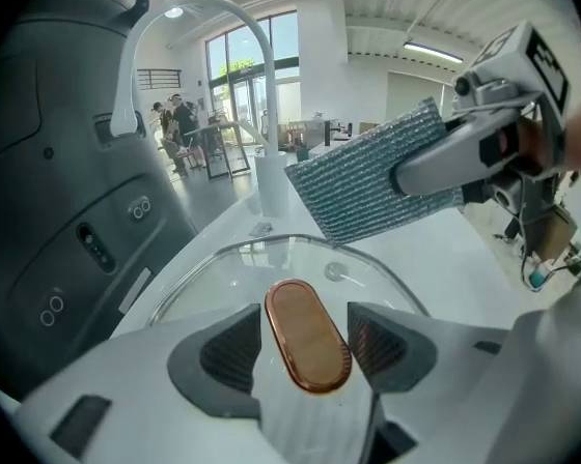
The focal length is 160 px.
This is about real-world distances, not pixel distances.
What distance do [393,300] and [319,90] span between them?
5.029 metres

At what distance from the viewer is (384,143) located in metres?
0.081

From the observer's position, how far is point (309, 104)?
3.524 meters

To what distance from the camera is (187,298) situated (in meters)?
0.158

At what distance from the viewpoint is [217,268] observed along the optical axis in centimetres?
19.4

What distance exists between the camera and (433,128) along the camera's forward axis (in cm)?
6.5

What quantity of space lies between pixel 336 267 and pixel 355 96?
4.930 meters

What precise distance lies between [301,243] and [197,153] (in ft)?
12.865

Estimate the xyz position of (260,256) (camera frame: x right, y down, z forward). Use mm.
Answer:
(-42, 34, 216)

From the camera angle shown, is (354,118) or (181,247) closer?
(181,247)

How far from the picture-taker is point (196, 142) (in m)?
2.872

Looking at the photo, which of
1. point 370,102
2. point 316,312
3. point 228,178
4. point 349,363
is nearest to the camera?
point 349,363

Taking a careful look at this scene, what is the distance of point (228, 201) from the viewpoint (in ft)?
6.271

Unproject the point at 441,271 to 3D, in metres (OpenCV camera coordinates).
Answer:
(0.220, 0.063, 0.165)

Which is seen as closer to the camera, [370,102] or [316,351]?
[316,351]

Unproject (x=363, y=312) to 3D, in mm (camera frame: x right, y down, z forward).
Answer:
(45, 52, 86)

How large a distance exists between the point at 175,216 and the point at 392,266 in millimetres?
469

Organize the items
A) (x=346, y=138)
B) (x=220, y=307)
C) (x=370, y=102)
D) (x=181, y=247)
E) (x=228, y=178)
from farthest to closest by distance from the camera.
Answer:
(x=370, y=102), (x=228, y=178), (x=346, y=138), (x=181, y=247), (x=220, y=307)

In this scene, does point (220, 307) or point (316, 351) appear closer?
point (316, 351)

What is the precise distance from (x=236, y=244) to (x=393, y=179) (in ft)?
0.665

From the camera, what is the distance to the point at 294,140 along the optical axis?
3.744 meters

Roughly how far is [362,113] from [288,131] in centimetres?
210.2

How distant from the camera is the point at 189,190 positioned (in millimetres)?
2256
